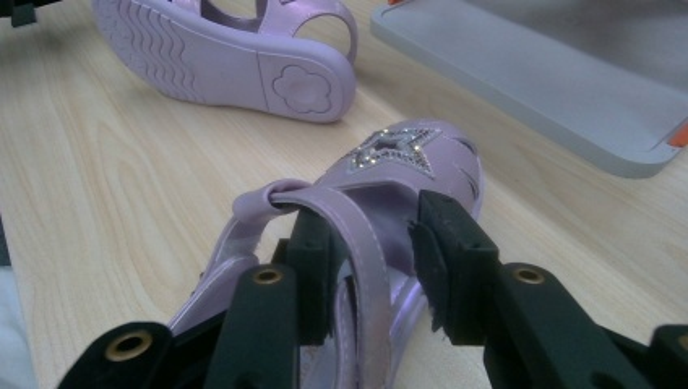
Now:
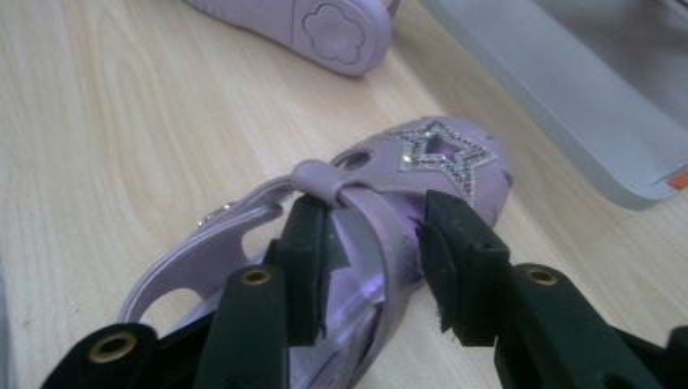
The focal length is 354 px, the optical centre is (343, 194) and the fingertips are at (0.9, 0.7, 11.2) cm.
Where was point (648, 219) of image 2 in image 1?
[661, 184]
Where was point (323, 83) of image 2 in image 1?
[305, 135]
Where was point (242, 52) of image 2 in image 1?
[226, 127]
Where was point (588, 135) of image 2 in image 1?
[571, 117]
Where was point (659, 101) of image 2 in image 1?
[637, 68]
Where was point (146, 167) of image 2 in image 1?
[155, 253]
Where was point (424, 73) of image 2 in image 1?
[398, 102]
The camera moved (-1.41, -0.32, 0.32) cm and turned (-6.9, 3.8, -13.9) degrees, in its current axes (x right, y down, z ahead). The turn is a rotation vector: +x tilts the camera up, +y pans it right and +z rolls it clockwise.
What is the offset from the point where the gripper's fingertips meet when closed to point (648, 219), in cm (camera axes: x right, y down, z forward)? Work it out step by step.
Same point in image 1: (661, 184)
Lens distortion: small
Corrected for the turn = (661, 184) rotated by (6.9, -3.8, 13.9) degrees = (619, 213)
Disparity in x = 619 - 648 = -29 px
Pixels from centre = 619 - 343 = 276 px
Depth = (focal length * move right - pixels from centre * move ahead) / disparity = (354 * (-1.41) - 276 * 0.32) / (-29) = (-499.14 - 88.32) / (-29) = -587.46 / (-29) = 20.3 cm
Right of the camera ~ 17.7 cm
Down from the camera ~ 1.5 cm
From the fingertips = (right, down, depth) - fingertips = (17.7, 1.5, 20.3) - (0.9, 0.7, 11.2) = (16.8, 0.8, 9.1) cm
Is that point where the fingertips would close? no
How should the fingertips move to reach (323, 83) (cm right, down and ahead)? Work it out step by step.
Same point in image 1: (305, 135)
Lens distortion: small
Corrected for the turn = (305, 135) rotated by (6.9, -3.8, 13.9) degrees = (301, 79)
Disparity in x = 301 - 323 = -22 px
Pixels from centre = 301 - 343 = -42 px
Depth = (focal length * move right - pixels from centre * move ahead) / disparity = (354 * (-1.41) - (-42) * 0.32) / (-22) = (-499.14 - (-13.44)) / (-22) = -485.7 / (-22) = 22.1 cm
Right of the camera = (x - centre x) * depth / focal length = (323 - 343) * 22.1 / 354 = -1.2 cm
Down from the camera = (y - centre y) * depth / focal length = (83 - 194) * 22.1 / 354 = -6.9 cm
From the fingertips = (right, down, depth) - fingertips = (-1.2, -6.9, 22.1) - (0.9, 0.7, 11.2) = (-2.1, -7.6, 10.9) cm
Is that point where the fingertips would close? no
